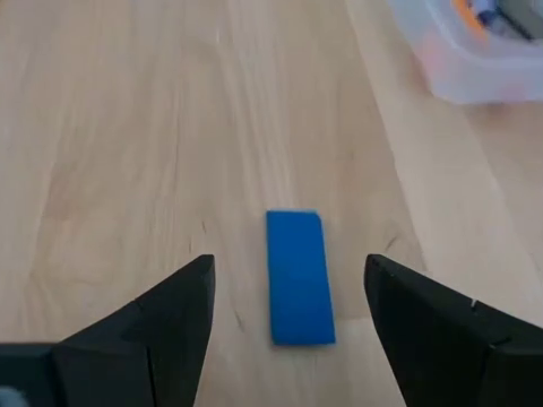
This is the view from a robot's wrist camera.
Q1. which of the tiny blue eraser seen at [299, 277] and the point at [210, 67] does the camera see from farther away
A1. The point at [210, 67]

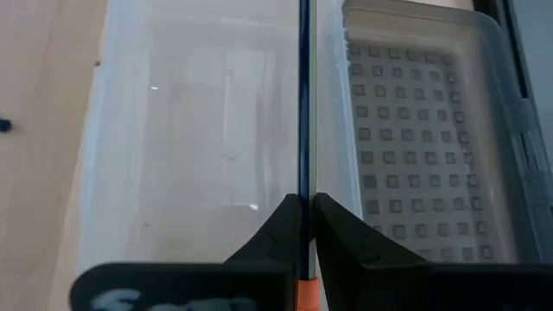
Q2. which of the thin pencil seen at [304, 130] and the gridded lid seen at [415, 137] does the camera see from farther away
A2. The gridded lid

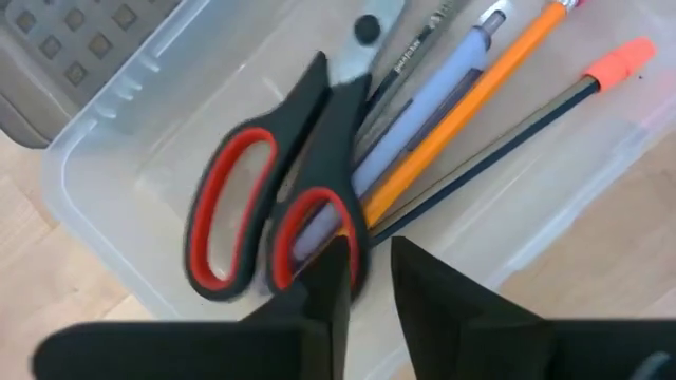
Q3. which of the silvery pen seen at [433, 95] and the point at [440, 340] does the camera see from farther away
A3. The silvery pen seen at [433, 95]

